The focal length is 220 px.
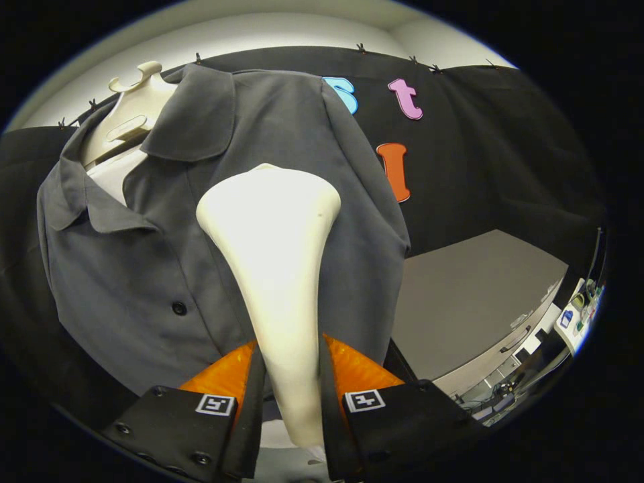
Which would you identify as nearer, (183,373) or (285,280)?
(285,280)

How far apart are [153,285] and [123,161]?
142mm

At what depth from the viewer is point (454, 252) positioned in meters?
0.499

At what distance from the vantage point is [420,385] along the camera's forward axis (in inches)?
2.56

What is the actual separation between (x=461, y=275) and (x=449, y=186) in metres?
0.912

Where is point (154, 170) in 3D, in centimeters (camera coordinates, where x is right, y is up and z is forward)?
(-13.9, 7.3, 13.8)

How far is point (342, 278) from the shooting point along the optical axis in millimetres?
210

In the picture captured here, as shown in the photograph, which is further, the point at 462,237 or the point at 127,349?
the point at 462,237

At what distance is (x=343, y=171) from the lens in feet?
0.636

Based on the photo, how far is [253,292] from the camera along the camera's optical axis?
116mm

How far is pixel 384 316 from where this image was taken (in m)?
0.210

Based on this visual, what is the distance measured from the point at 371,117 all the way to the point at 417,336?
996 millimetres

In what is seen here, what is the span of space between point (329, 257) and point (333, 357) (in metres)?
0.114

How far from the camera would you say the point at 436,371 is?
0.686ft

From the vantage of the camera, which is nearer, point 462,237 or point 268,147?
point 268,147

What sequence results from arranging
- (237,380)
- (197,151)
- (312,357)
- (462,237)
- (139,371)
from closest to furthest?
(237,380), (312,357), (197,151), (139,371), (462,237)

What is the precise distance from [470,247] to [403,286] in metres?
0.291

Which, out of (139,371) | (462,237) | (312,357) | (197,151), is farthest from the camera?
(462,237)

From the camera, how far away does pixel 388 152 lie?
3.052 feet

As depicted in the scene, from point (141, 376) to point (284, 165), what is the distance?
357mm

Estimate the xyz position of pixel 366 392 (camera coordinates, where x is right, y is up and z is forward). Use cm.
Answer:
(2.0, -6.6, 6.5)

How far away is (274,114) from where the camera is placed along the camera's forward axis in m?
0.166

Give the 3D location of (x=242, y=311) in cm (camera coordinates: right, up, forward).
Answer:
(-7.6, -7.9, 19.5)
